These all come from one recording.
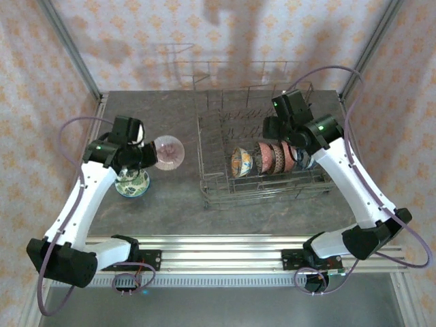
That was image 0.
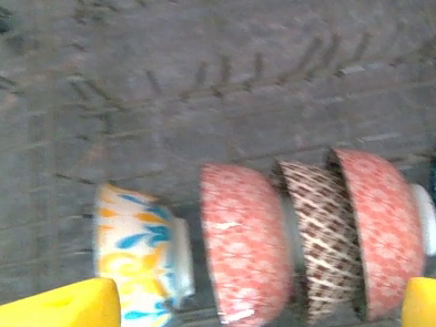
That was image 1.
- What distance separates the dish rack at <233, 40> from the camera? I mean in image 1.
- 43.3 centimetres
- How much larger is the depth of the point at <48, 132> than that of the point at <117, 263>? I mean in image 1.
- 17.2 centimetres
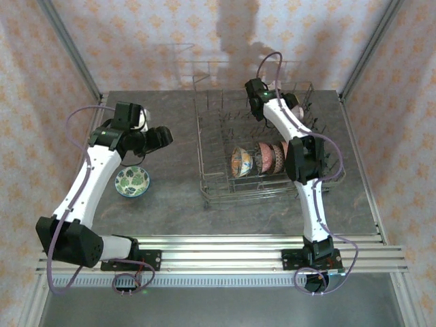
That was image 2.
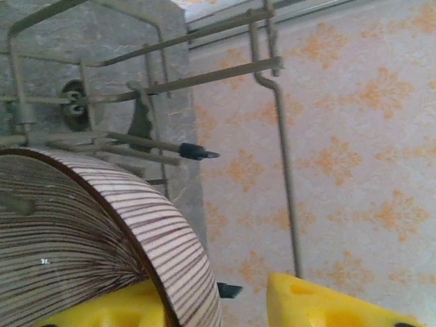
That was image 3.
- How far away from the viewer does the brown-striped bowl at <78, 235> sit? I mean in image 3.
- 14.0 centimetres
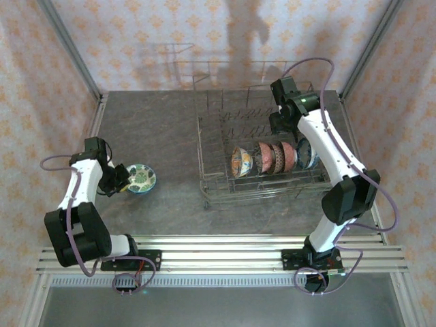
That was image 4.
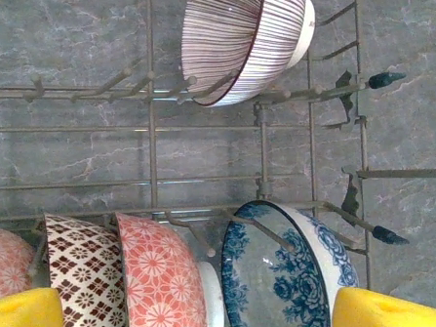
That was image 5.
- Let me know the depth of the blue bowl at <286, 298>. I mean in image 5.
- 28.7 centimetres
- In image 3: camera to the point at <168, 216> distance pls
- 8.9 centimetres
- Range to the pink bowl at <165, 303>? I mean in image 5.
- 17.9 centimetres
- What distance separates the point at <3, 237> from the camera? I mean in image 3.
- 14.2 centimetres
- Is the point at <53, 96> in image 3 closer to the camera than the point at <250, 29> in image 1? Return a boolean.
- True
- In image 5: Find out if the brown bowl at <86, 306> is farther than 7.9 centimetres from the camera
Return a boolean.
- True
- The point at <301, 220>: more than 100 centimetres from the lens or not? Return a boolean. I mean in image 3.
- False
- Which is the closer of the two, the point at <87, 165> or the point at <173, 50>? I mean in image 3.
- The point at <87, 165>
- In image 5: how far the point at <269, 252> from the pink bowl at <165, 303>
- 13.1 centimetres
